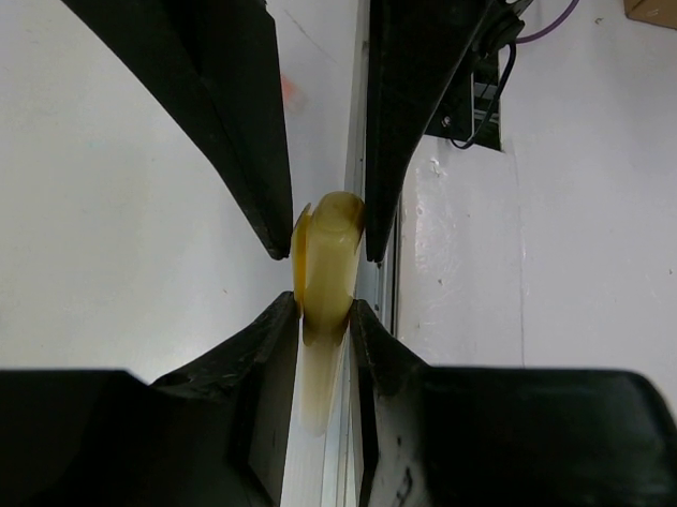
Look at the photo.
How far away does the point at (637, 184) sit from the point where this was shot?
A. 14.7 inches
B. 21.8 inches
B.
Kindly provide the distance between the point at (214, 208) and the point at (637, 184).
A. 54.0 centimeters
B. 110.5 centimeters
A.
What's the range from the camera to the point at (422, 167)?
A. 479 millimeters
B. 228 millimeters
A.
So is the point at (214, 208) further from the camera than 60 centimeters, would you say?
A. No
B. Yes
A.
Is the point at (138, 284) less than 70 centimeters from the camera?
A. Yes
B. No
A.
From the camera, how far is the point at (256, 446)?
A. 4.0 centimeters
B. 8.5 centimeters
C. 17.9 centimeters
B.
